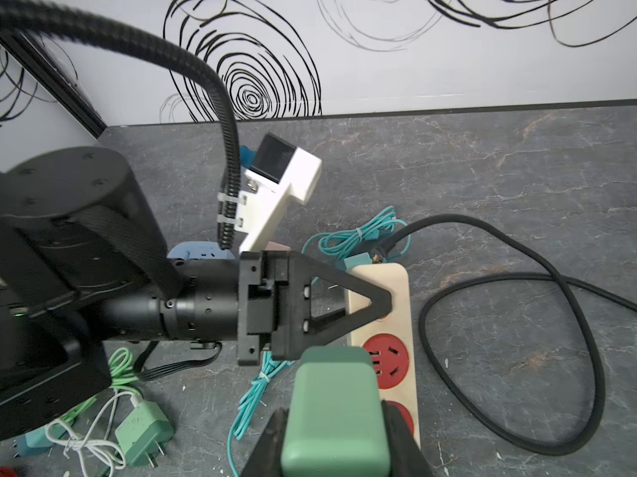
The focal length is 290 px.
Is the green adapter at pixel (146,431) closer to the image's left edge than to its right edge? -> yes
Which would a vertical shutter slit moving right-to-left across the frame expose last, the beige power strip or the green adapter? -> the green adapter
